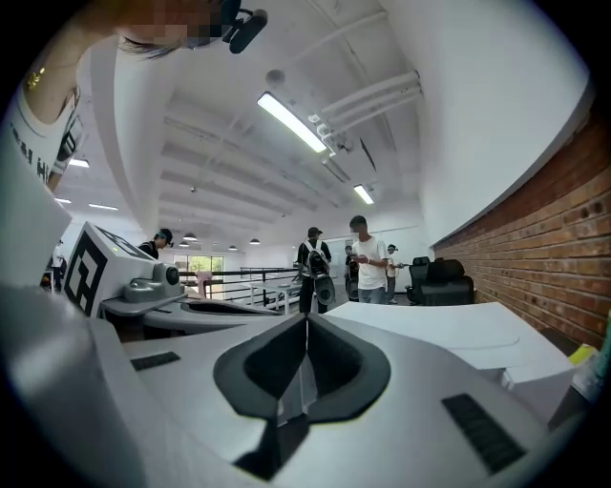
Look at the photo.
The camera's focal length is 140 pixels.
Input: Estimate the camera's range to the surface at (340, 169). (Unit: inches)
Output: Its depth is about 95.7 inches.
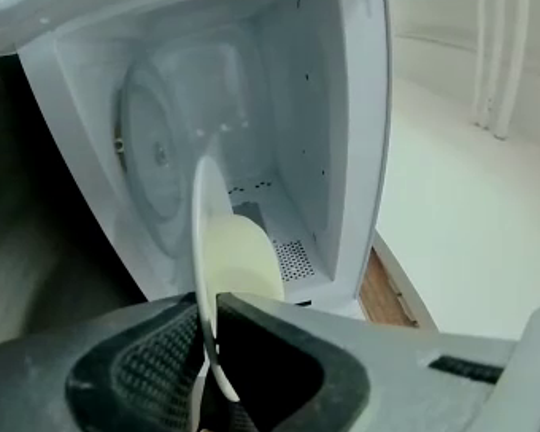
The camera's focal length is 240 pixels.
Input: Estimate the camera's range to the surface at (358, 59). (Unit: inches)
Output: Its depth is about 5.4 inches.
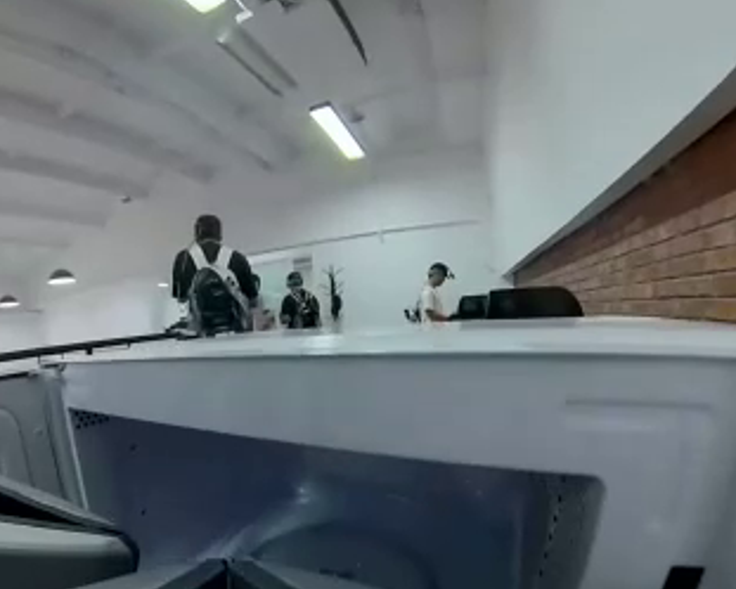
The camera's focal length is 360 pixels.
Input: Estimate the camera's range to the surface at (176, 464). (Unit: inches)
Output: Its depth is about 10.5 inches.
